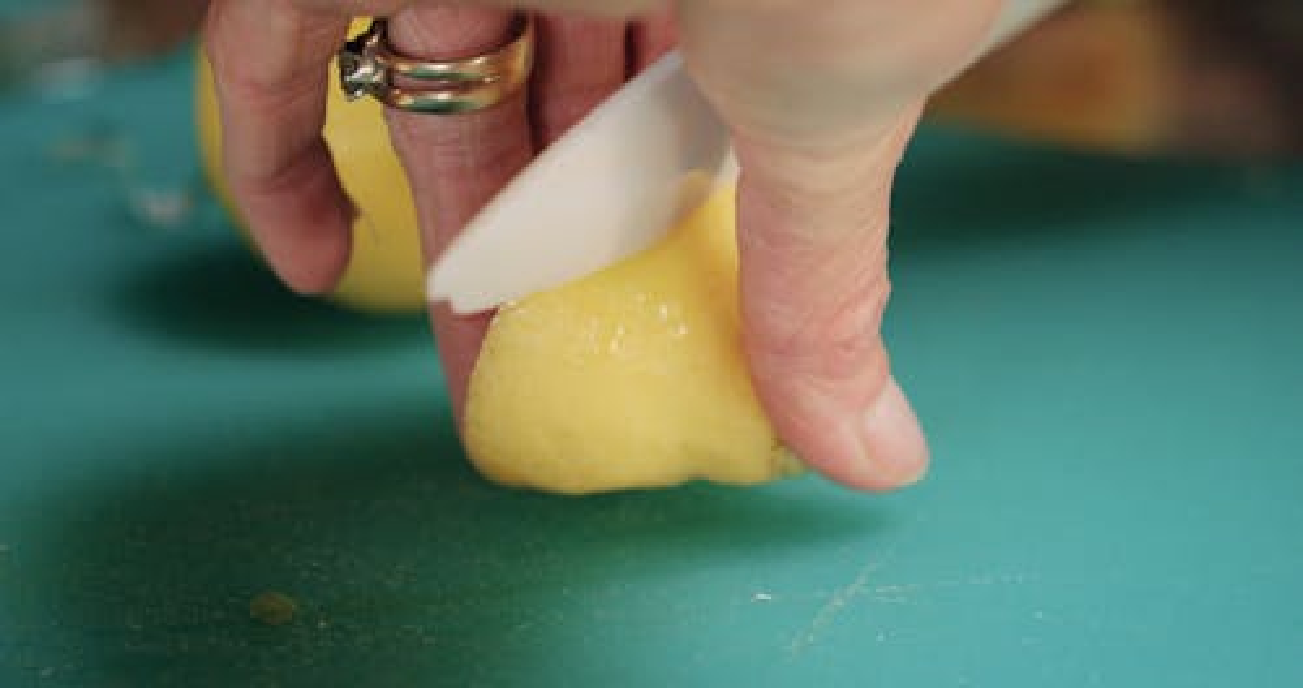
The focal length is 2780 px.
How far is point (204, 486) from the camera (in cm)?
37.3
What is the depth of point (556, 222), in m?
0.339
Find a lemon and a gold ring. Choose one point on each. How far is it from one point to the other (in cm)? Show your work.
Lemon: at (626, 376), depth ≈ 35.2 cm
Gold ring: at (439, 74), depth ≈ 34.1 cm
Offset in the image plane ≈ 4.4 cm
Depth offset = 35.2 − 34.1 = 1.1 cm
Distance = √(offset in the image plane² + depth offset²) = √(4.4² + 1.1²) = 4.5 cm
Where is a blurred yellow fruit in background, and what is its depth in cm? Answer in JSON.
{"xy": [363, 183], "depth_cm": 39.1}
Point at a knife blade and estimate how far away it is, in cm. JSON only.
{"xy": [590, 194], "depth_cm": 33.9}
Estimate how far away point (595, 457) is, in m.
0.354
